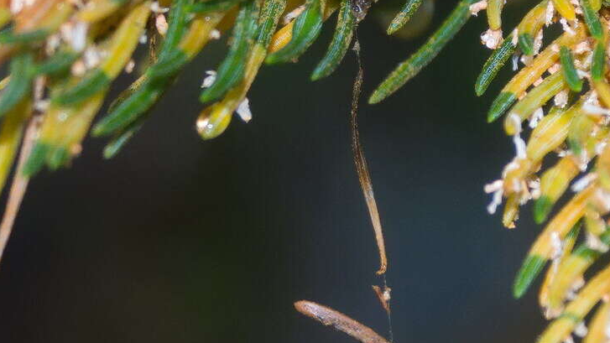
### the brown twig @ (368, 190) further than 10 centimetres from cam
Reply YES or NO.
YES

